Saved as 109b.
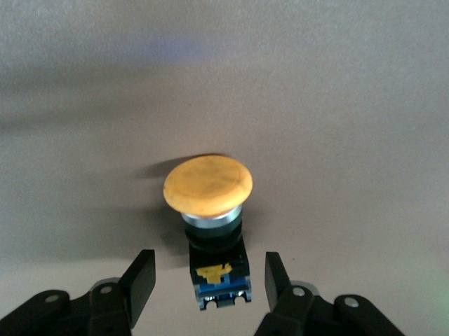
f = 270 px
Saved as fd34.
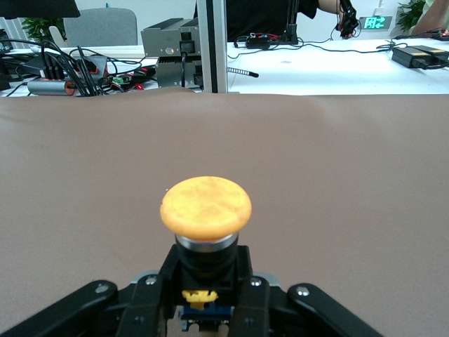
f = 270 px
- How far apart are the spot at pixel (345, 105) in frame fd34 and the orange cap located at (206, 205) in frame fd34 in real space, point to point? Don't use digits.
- forty-two centimetres
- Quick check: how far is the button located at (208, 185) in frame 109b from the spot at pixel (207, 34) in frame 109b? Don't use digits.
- six centimetres
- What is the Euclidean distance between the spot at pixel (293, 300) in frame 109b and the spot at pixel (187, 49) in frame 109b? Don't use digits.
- eleven centimetres
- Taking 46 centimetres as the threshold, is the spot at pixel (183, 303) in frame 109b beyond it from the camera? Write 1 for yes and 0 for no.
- 0
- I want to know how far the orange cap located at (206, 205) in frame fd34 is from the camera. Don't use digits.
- ten centimetres
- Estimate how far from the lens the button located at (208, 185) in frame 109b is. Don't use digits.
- eleven centimetres
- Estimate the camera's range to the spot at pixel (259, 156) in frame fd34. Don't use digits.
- thirty-two centimetres
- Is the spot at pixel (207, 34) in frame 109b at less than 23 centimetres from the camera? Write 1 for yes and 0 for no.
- 1
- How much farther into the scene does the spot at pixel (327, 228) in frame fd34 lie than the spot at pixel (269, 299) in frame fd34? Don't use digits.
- eleven centimetres
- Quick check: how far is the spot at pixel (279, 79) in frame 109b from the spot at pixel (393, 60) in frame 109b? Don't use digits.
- five centimetres
